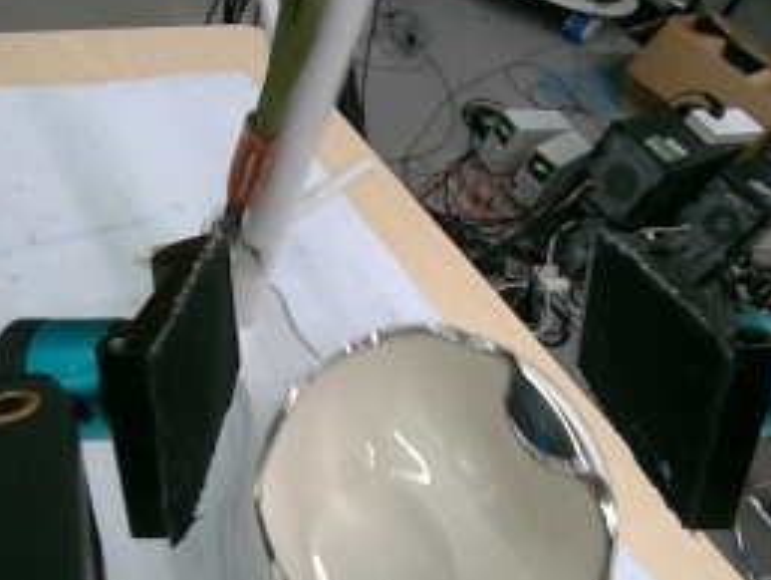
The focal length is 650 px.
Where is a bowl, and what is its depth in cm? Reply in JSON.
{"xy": [434, 503], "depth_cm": 29.4}
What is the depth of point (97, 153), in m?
0.404
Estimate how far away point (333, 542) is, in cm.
28.3
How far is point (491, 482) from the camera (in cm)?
27.1
